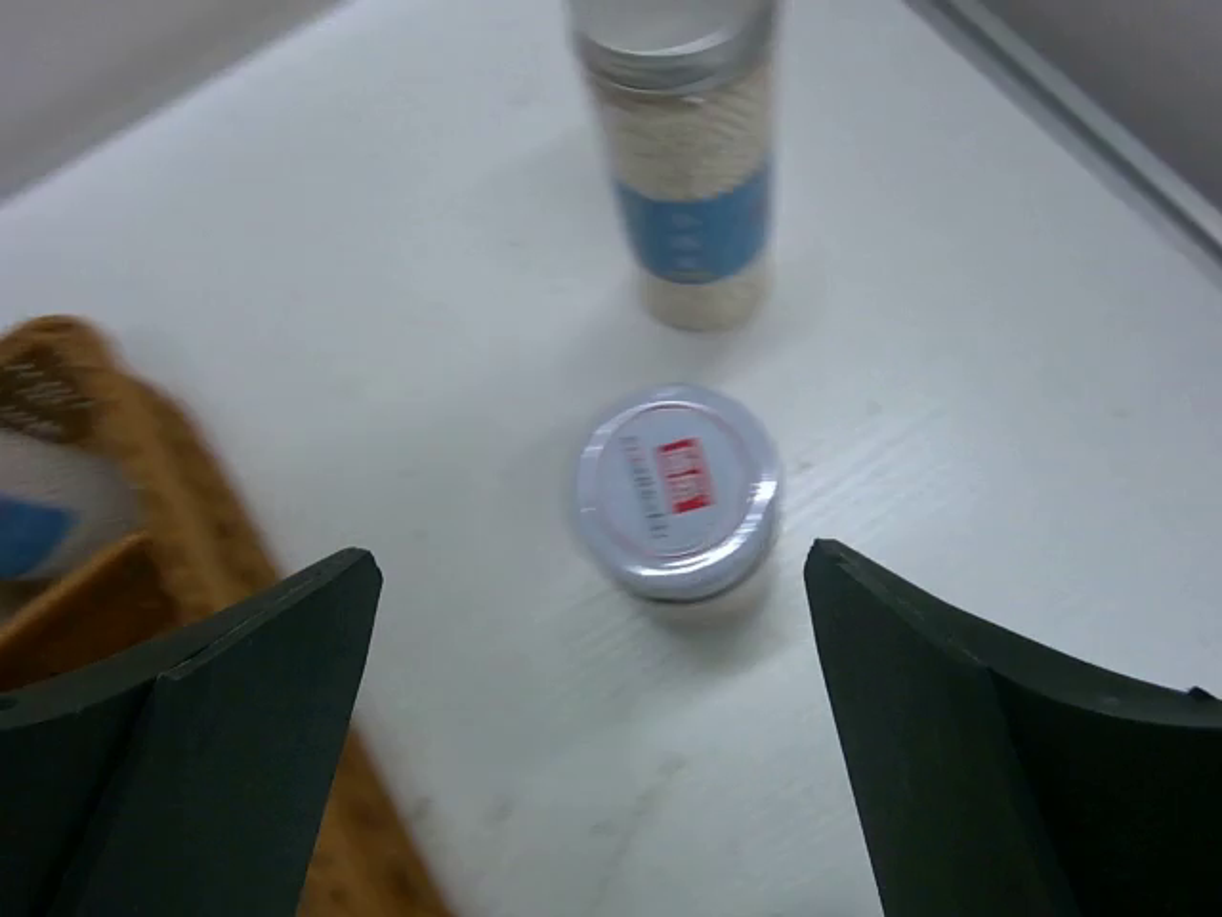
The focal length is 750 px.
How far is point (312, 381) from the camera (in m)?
0.358
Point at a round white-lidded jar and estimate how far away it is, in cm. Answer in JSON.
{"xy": [676, 505], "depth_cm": 21.0}
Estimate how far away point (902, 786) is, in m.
0.100
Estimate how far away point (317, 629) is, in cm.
11.9
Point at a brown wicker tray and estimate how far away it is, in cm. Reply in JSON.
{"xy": [197, 558], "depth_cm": 26.7}
